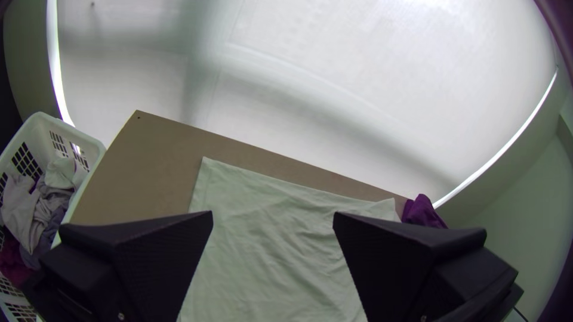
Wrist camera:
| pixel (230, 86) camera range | 46.5 centimetres |
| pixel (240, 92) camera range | 47.9 centimetres |
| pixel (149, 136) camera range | 42.2 centimetres |
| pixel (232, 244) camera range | 35.9 centimetres |
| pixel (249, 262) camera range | 35.0 centimetres |
